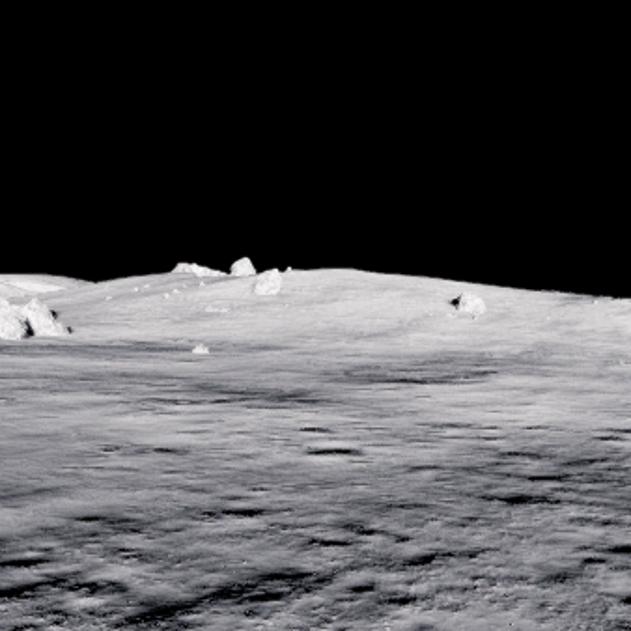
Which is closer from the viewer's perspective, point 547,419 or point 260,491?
point 260,491

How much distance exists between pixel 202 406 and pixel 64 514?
40.7 feet

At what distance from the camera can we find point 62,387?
1127 inches

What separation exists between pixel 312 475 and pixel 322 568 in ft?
18.2

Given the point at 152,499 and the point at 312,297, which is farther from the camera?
the point at 312,297

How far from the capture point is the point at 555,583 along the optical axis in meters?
8.13

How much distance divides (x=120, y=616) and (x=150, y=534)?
296 cm

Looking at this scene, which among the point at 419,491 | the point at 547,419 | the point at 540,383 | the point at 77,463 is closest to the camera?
the point at 419,491

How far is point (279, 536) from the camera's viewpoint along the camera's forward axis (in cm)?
1039

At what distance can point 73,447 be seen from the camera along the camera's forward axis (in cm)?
1756

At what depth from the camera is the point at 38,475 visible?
14708 mm

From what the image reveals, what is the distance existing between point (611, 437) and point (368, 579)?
14.2m

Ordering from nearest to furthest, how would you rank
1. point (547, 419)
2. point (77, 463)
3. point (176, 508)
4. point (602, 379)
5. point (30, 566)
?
point (30, 566)
point (176, 508)
point (77, 463)
point (547, 419)
point (602, 379)

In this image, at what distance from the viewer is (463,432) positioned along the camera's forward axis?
19814 mm

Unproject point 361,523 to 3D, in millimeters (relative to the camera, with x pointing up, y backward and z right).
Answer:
(-4006, -10974, 883)

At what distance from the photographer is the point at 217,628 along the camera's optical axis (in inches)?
287

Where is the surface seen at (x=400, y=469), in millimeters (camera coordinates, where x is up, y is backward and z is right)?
(-4064, -15013, 2231)

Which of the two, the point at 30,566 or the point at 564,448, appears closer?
the point at 30,566

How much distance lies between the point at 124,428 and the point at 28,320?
37.9 metres

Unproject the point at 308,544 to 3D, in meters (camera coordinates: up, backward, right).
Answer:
(-3.97, -10.00, -0.09)

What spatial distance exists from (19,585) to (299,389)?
2053 cm

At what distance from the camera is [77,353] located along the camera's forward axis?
43.6 metres

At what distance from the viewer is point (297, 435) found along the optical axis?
1902 centimetres
